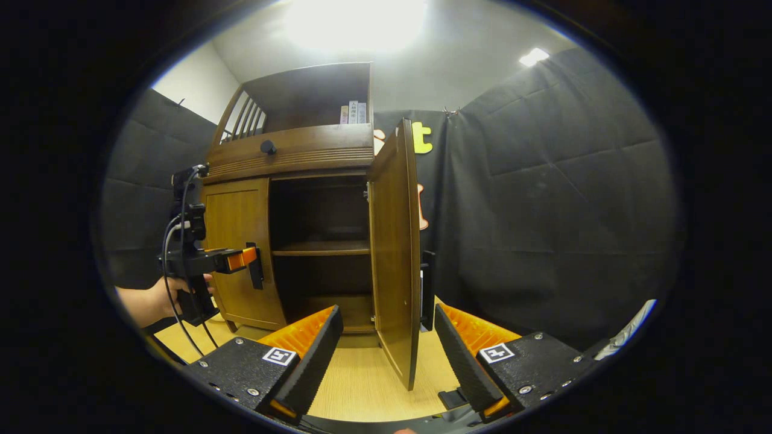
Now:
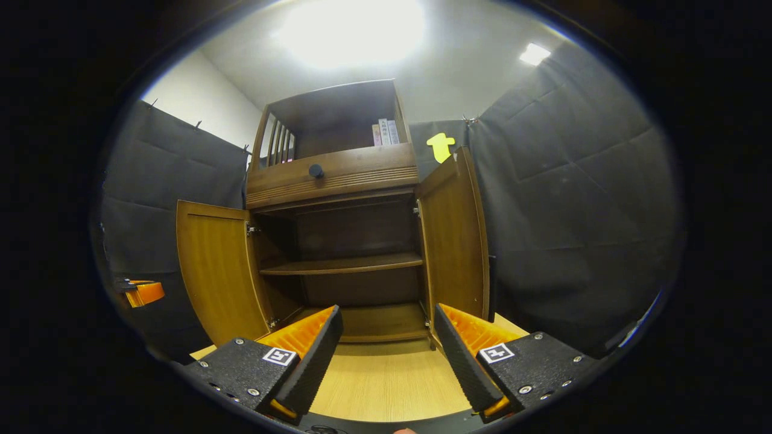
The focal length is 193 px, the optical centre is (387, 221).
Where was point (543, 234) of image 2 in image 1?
[510, 234]
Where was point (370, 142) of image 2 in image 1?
[339, 124]
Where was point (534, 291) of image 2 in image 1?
[496, 293]
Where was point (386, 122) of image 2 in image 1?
[356, 104]
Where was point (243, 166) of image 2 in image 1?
[216, 143]
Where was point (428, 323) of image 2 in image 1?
[373, 318]
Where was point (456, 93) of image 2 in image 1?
[443, 85]
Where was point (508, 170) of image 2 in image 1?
[481, 165]
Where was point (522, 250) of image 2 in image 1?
[486, 249]
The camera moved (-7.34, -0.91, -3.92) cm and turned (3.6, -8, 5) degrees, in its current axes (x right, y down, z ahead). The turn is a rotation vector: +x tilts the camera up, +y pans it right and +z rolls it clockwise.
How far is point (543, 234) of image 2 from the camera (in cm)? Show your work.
Match in image 1: (510, 234)
Lens distortion: too large to triangulate
Depth ≈ 63.8 cm
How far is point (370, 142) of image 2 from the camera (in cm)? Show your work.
Match in image 1: (339, 124)
Lens distortion: too large to triangulate
Depth ≈ 89.9 cm
